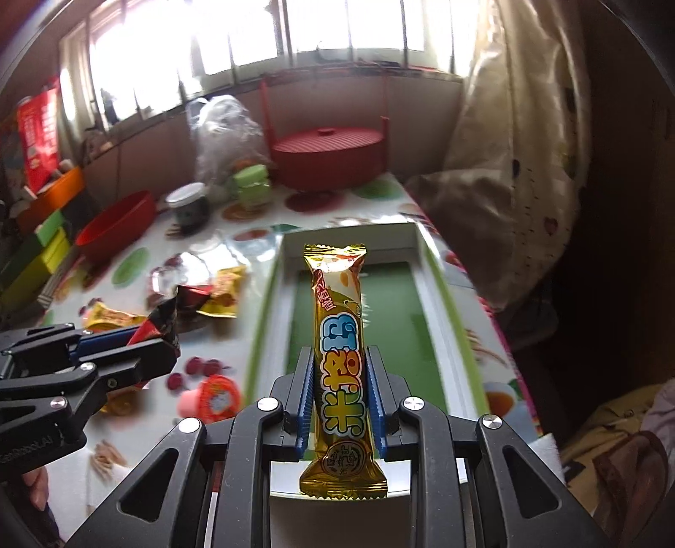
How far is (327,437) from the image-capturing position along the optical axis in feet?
0.298

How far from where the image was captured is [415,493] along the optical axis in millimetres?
48

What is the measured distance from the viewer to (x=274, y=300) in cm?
22.8

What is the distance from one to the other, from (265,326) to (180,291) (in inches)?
4.83

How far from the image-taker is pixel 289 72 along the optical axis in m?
0.443

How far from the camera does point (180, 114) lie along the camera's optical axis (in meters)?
0.452

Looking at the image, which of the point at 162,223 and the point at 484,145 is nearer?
the point at 162,223

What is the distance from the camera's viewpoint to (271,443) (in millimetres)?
66

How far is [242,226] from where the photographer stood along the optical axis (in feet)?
1.195

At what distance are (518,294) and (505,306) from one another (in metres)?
0.041

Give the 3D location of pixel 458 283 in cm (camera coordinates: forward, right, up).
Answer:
(24.6, 12.5, 0.3)

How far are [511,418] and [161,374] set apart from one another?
231 millimetres

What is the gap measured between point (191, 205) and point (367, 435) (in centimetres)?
41.8

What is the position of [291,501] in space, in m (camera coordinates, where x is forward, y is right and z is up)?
(0.123, -0.029, -0.139)

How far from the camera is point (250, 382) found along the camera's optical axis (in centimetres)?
16.0

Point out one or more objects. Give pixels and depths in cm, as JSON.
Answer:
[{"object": "open green box", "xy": [422, 269], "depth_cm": 25.6}, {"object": "long golden bar", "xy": [340, 337], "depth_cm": 11.2}]

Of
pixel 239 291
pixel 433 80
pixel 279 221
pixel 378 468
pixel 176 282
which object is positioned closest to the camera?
pixel 378 468

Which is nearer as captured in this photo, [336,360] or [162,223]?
[336,360]
